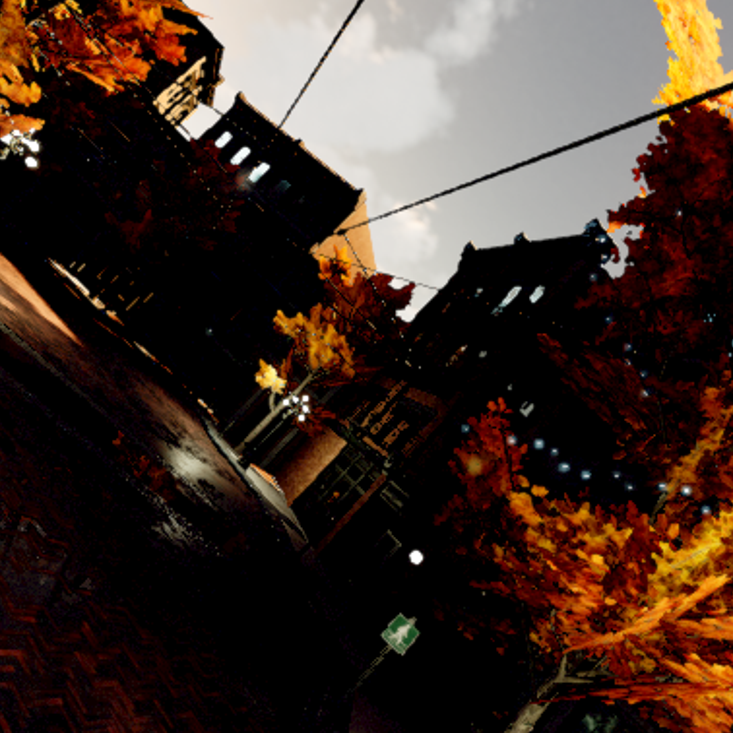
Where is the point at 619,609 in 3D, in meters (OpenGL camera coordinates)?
(2.55, -2.43, -6.29)

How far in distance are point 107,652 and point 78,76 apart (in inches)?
1162

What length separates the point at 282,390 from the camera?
2833cm

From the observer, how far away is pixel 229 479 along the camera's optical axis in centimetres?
2093

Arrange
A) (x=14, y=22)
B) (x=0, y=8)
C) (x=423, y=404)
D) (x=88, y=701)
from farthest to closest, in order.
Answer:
(x=423, y=404) → (x=0, y=8) → (x=14, y=22) → (x=88, y=701)

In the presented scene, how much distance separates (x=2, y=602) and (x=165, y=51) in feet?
48.2

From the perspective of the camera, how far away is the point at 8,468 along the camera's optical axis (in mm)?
8397

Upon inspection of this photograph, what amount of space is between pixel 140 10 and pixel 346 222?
2125cm

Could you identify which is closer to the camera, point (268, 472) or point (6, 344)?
point (6, 344)

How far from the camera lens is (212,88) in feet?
136

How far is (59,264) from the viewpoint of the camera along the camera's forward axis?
1317 inches

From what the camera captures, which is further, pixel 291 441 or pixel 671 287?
pixel 291 441

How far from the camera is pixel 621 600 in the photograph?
602 centimetres

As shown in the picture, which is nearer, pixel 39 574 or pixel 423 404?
pixel 39 574

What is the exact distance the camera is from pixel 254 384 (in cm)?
3214

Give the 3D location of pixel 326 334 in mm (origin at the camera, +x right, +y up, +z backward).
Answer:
(-1628, 1380, -25824)

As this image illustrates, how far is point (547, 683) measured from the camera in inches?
286

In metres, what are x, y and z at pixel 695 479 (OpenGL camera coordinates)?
(3.50, -1.19, -6.59)

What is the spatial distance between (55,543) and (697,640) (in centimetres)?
717

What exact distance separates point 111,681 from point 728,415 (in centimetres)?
662

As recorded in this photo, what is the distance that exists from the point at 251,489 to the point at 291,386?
7385 millimetres

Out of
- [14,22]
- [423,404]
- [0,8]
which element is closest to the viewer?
[14,22]

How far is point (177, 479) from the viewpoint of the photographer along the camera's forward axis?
15188mm
